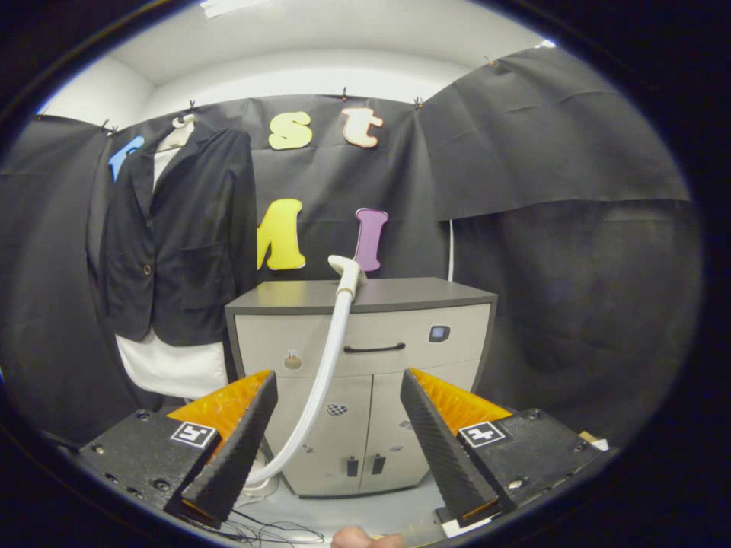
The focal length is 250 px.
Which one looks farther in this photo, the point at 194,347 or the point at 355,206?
the point at 355,206

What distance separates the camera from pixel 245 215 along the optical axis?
1.915ft

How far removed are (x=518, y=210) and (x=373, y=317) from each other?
0.702 metres

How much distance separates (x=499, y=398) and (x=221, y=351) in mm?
1043

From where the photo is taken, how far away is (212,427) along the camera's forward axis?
6.6 centimetres

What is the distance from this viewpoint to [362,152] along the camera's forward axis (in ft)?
3.355

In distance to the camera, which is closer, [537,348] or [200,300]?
[200,300]

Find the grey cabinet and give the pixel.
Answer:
(427,293)

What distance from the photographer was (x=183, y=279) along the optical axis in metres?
0.474

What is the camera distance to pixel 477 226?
3.158ft

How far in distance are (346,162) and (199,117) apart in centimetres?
88.6

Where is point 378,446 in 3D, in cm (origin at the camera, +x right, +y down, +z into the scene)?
(4.6, 49.0, 48.0)

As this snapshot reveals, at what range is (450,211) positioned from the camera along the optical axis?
1027mm

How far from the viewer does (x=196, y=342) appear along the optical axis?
19.00 inches

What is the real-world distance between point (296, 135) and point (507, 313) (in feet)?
4.083

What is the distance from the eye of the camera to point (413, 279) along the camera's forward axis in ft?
2.592

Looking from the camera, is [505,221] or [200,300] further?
[505,221]

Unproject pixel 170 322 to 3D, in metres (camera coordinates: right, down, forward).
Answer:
(-0.477, 0.133, 0.466)
